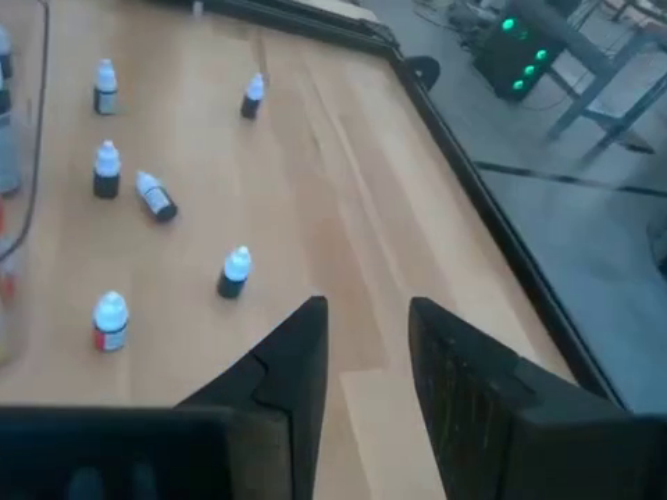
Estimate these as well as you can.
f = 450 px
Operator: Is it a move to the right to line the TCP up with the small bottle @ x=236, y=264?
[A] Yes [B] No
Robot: [B]
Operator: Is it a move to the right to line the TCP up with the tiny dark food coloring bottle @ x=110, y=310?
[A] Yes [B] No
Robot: [B]
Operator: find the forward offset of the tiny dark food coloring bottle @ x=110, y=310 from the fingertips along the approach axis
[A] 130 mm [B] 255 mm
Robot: [A]
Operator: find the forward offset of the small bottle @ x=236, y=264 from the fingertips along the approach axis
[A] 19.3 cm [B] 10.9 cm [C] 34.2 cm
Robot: [A]
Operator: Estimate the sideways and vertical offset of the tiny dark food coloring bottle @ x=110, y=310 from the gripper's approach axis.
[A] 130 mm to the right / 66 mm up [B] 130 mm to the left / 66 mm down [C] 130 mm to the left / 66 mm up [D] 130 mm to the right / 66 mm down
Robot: [B]
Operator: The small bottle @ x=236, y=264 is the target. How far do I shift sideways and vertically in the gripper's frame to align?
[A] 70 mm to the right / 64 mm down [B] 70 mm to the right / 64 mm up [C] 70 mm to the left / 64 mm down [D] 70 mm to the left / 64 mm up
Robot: [C]
